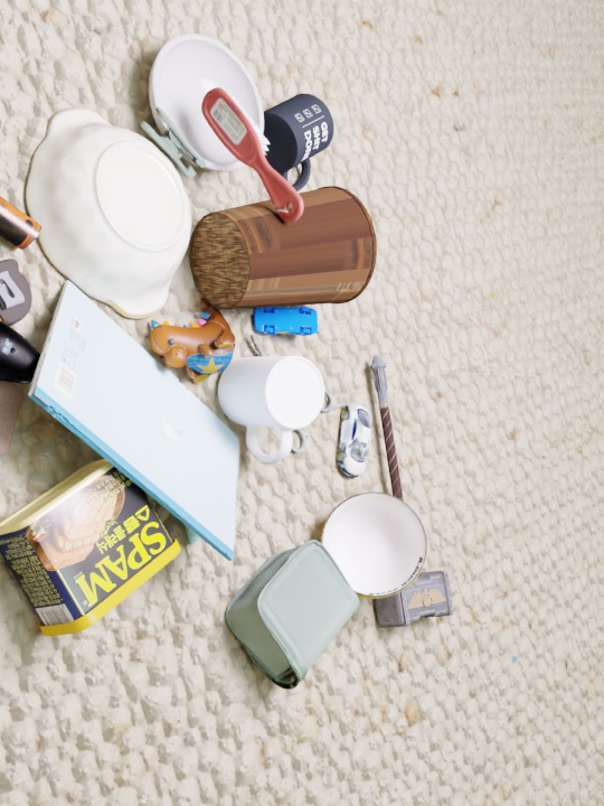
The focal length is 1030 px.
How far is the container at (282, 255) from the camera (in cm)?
110.7
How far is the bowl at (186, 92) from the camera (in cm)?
111.2
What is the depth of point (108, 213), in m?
0.979
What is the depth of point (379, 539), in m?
1.115
